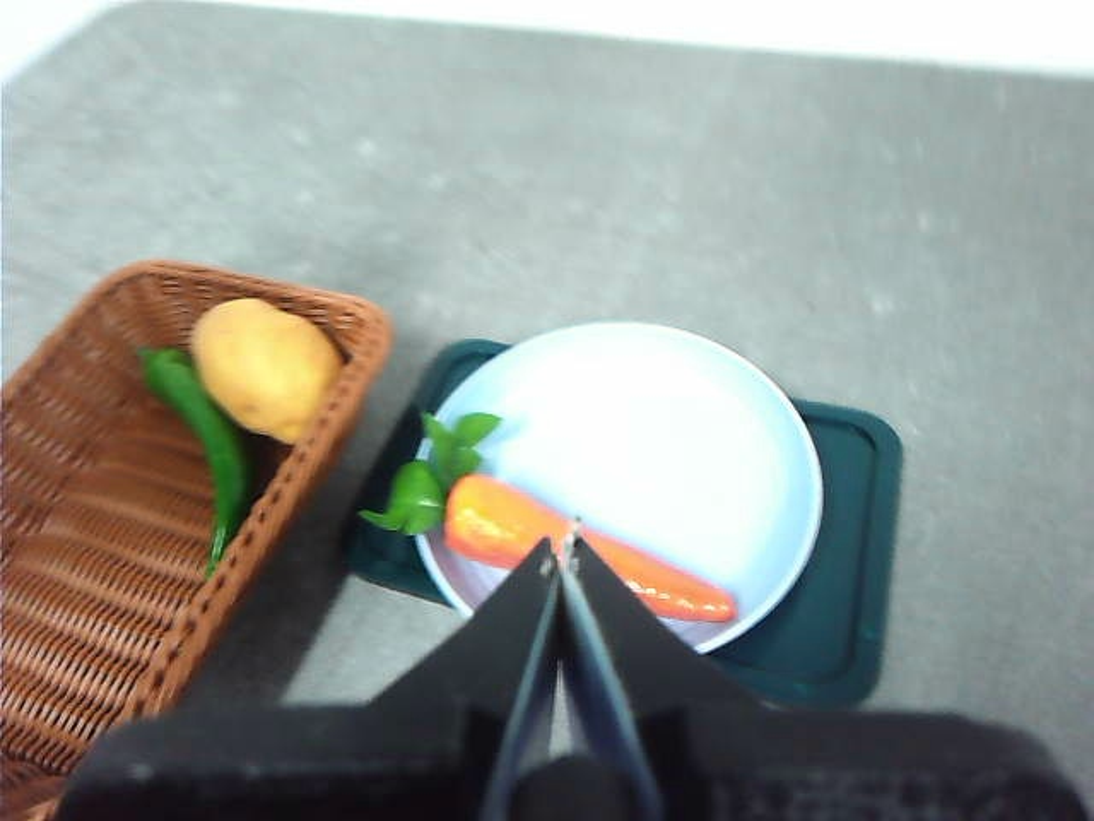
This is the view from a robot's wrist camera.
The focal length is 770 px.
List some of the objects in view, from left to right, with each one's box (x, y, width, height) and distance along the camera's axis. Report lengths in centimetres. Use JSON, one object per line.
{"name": "brown wicker basket", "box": [0, 262, 391, 557], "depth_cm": 37.8}
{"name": "green chili pepper", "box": [140, 347, 111, 229], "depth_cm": 43.1}
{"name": "yellow potato", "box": [191, 299, 151, 144], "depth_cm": 38.9}
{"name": "dark green tray", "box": [344, 340, 557, 366], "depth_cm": 33.8}
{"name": "white plate", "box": [417, 323, 405, 329], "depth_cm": 40.7}
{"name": "orange carrot", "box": [444, 474, 293, 147], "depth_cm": 34.8}

